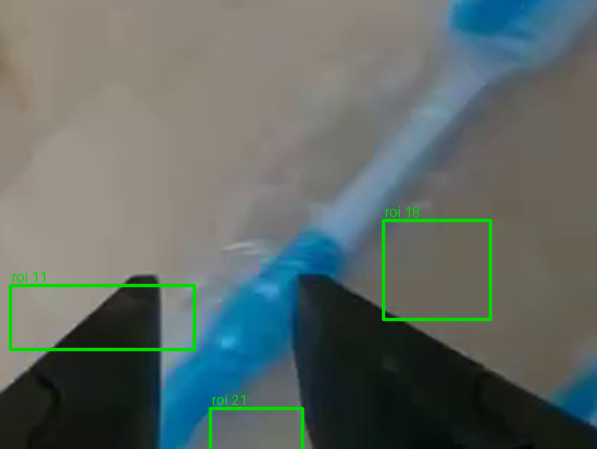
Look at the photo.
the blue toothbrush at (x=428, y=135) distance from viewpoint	11.7 cm
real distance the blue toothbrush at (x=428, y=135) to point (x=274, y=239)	3.0 cm
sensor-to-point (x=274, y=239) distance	12.8 cm
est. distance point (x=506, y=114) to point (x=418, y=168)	1.4 cm
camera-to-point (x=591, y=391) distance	11.3 cm
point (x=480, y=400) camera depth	7.3 cm
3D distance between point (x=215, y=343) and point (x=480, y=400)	6.6 cm
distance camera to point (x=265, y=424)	13.3 cm
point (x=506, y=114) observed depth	11.3 cm
